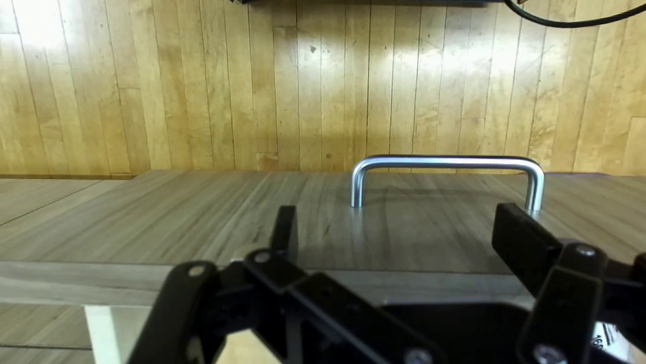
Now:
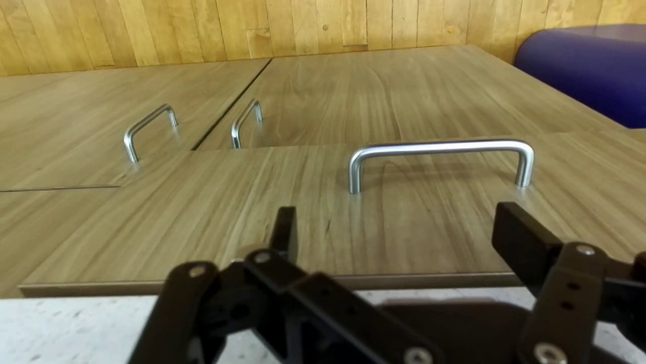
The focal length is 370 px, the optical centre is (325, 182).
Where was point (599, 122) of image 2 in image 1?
hidden
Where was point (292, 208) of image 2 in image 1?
on the gripper
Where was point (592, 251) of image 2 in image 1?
on the gripper
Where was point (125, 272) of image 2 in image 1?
out of view
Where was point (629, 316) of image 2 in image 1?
on the gripper
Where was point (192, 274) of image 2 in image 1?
on the gripper
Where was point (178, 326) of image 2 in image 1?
on the gripper
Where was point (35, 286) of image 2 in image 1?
out of view
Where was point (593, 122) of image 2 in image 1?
hidden
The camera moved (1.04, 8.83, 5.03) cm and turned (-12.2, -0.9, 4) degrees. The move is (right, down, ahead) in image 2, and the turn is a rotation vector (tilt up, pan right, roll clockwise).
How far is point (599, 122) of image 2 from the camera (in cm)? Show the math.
In image 1: hidden, so can't triangulate
Depth by eye ≈ 38.3 cm
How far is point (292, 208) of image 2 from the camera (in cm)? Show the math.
In image 1: it moves with the camera, so can't triangulate
Depth by eye ≈ 15.4 cm
